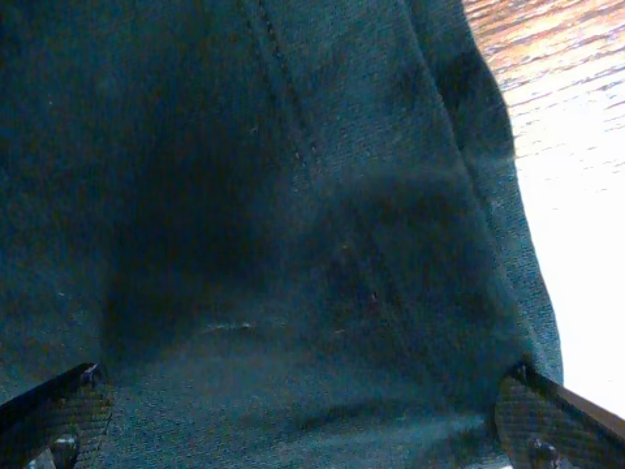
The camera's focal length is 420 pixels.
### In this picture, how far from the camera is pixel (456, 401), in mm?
100 millimetres

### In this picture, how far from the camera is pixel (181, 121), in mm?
81 millimetres

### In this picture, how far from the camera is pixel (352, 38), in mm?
75 millimetres

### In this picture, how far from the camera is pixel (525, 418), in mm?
87 millimetres

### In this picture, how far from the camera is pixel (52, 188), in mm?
86 millimetres

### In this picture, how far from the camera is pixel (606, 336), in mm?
93 millimetres

